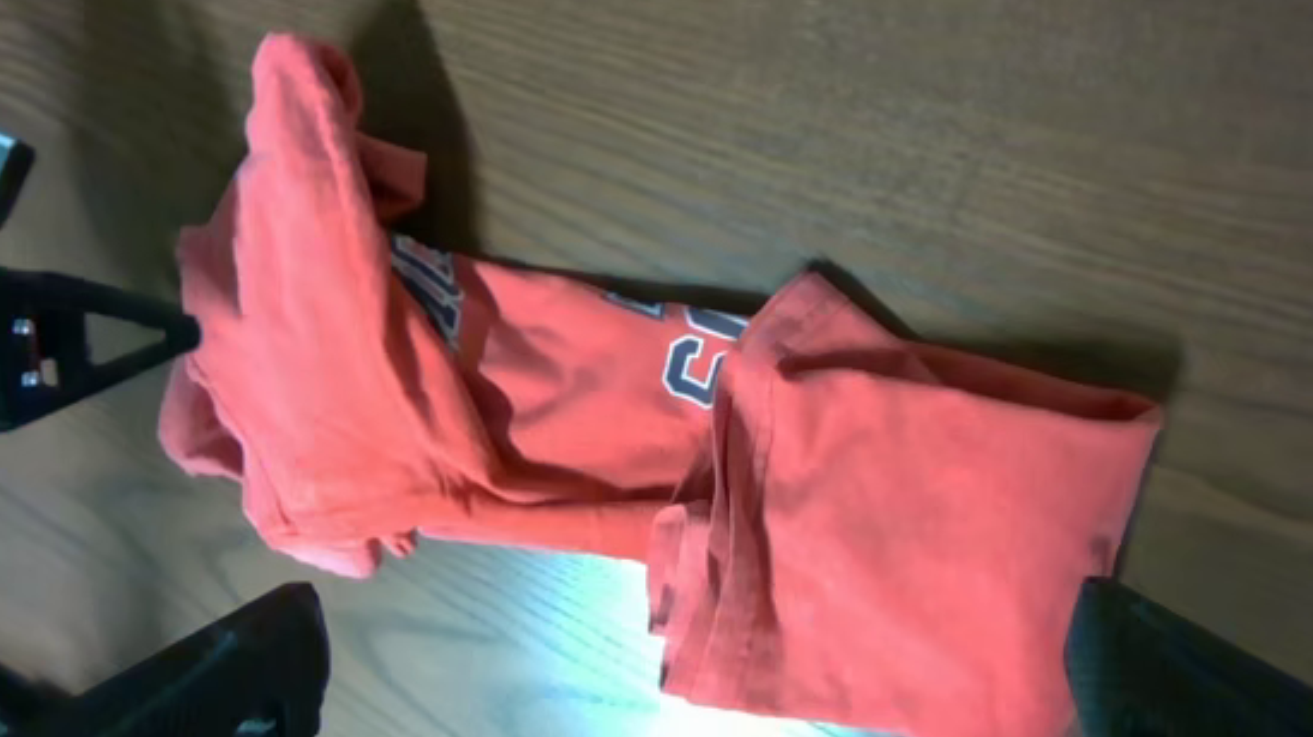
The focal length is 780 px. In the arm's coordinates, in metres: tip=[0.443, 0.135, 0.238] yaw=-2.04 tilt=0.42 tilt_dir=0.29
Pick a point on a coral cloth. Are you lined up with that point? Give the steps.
Coral cloth: at (423, 390)
Spot straight below the gripper: (858, 382)
Gap right in the picture ~ -0.189 m
Gap up in the picture ~ -0.012 m
Picture right, in the arm's axes = (cos(yaw), sin(yaw)) = (cos(-2.04), sin(-2.04)) = (-0.452, -0.892)
Picture up, in the arm's axes = (-sin(yaw), cos(yaw)) = (0.892, -0.452)
Move = gap right * picture right + gap up * picture up = -0.189 * (-0.452, -0.892) + (-0.012) * (0.892, -0.452) = (0.075, 0.174) m
Goal = tip + move = (0.443, 0.135) + (0.075, 0.174) = (0.518, 0.309) m
Length of the move = sqrt(0.075**2 + 0.174**2) = 0.189 m
Lined up (within 0.02 m)? 0.189 >= 0.02, so no
